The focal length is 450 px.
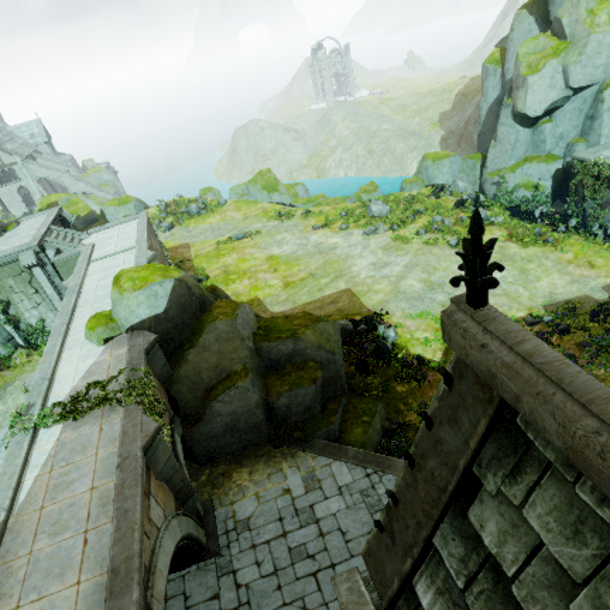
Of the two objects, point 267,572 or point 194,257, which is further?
point 194,257

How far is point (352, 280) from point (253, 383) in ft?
39.8

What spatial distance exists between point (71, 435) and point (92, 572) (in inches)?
204

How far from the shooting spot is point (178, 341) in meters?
17.9

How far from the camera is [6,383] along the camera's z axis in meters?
26.6

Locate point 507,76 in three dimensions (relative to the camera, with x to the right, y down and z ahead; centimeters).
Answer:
(1465, -1622, 3498)

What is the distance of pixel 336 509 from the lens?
46.7 feet

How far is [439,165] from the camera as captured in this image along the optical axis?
3598cm

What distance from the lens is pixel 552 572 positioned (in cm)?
322

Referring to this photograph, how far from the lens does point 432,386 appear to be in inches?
768

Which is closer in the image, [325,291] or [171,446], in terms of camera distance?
[171,446]

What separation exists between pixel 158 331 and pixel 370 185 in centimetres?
2668

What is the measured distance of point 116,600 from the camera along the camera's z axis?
803 centimetres

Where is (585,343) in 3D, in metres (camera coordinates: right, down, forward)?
(12.10, 1.75, 19.47)

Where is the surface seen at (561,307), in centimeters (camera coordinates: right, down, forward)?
(1258, 21, 2235)

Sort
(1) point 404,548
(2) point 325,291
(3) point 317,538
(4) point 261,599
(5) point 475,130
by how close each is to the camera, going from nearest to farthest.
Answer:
(1) point 404,548 → (4) point 261,599 → (3) point 317,538 → (2) point 325,291 → (5) point 475,130

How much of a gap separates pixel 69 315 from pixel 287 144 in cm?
6407

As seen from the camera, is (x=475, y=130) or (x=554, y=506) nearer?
(x=554, y=506)

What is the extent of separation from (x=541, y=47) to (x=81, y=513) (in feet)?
113

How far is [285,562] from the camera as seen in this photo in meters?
13.0

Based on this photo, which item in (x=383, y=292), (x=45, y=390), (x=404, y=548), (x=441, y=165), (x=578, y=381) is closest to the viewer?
(x=578, y=381)

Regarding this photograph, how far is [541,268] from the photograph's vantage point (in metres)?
25.0

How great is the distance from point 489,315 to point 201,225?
41.0m
